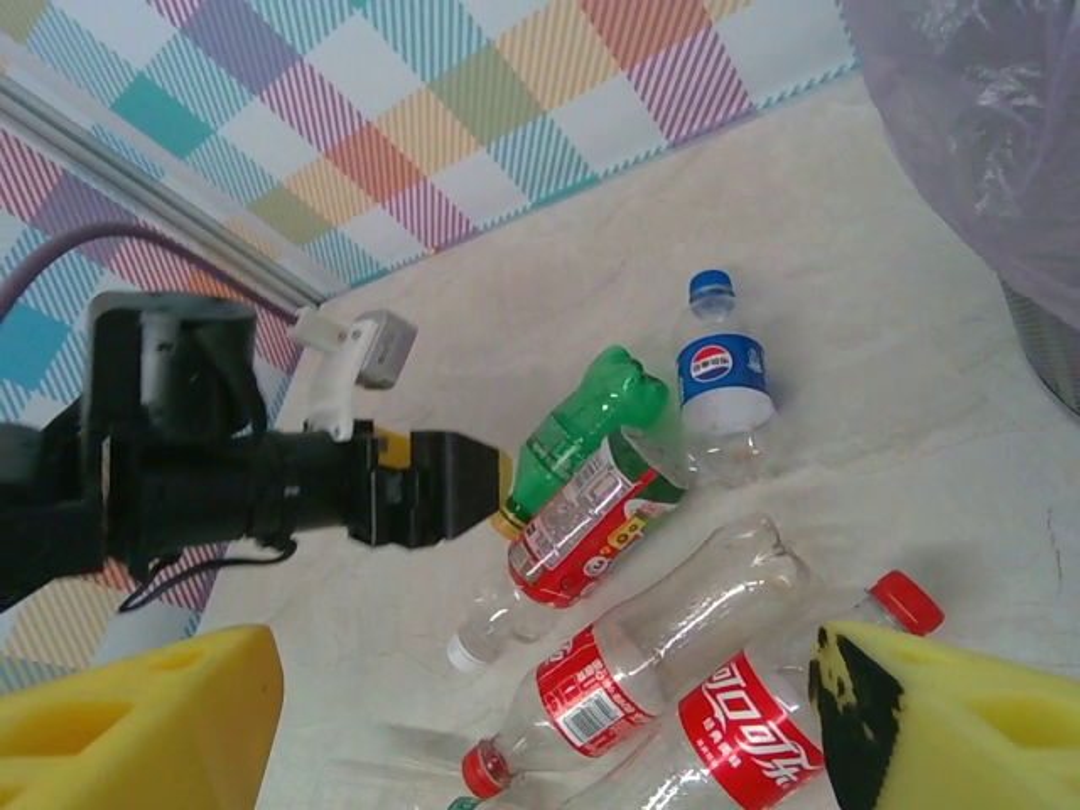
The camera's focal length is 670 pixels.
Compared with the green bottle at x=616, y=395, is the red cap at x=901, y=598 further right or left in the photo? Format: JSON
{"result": "right"}
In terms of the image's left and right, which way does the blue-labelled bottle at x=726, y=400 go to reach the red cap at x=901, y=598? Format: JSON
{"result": "right"}
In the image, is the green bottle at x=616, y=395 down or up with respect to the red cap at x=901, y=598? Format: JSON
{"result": "up"}
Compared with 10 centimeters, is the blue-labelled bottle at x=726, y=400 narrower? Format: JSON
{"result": true}
